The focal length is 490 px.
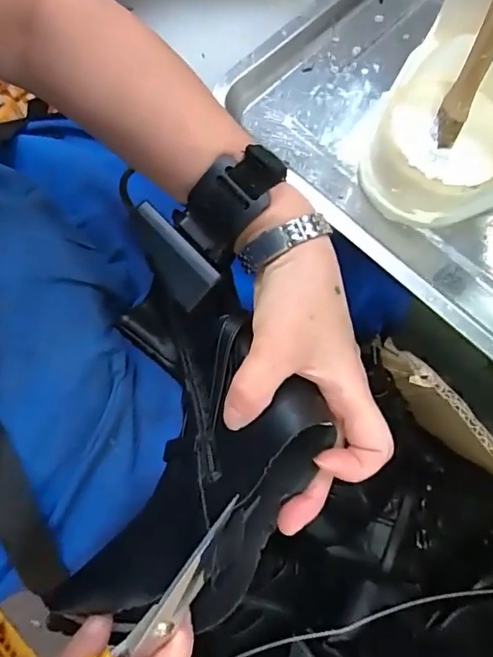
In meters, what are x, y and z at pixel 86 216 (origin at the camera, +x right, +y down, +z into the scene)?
(-0.136, -0.095, 0.399)

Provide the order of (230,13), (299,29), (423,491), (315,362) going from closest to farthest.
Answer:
(315,362), (299,29), (230,13), (423,491)

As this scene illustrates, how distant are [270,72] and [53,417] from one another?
29.2 centimetres

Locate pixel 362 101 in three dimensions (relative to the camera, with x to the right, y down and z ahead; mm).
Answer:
(92, -181, 372)

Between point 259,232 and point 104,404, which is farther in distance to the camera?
point 104,404

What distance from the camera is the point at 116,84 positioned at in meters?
0.235

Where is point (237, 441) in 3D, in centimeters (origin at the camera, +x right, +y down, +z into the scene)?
(-0.5, 5.7, 26.3)

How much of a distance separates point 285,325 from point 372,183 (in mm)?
162

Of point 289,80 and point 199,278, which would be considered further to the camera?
point 289,80

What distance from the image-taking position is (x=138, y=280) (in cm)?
41.1

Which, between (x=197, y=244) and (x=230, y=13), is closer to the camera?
(x=197, y=244)

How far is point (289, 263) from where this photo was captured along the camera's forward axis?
0.248m

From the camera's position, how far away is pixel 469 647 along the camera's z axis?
516 mm

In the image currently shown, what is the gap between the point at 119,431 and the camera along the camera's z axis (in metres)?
0.339

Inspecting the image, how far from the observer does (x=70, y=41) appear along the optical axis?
229 mm

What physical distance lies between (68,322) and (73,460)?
0.085 m

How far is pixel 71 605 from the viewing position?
26.3 centimetres

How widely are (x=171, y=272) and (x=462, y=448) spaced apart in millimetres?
487

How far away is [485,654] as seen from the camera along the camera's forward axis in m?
0.508

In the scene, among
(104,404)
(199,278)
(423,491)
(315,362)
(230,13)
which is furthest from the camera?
(423,491)

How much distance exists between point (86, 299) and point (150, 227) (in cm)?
8.5

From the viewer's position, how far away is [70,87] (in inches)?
9.50

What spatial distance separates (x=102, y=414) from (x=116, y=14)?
0.787 feet
